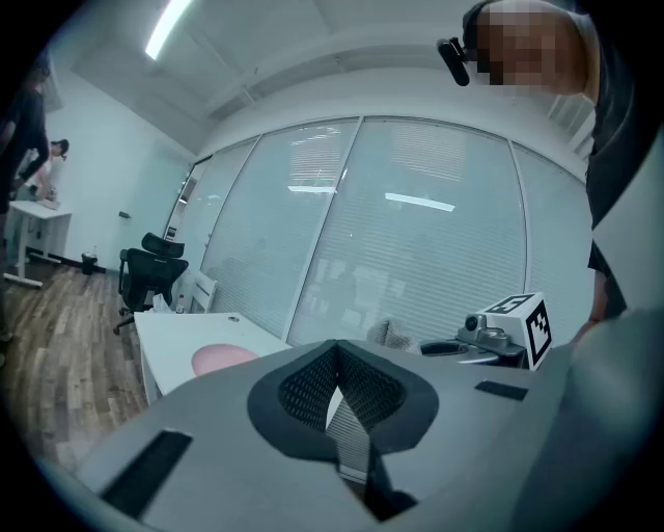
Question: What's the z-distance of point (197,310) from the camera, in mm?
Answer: Around 1055 millimetres.

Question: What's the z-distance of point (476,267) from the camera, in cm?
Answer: Around 56.3 centimetres.

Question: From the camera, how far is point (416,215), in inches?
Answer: Around 27.3 inches.

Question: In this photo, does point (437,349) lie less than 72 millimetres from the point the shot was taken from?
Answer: No.

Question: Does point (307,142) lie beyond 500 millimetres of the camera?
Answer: Yes.

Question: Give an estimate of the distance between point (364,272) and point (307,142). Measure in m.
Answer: Around 1.113 metres.

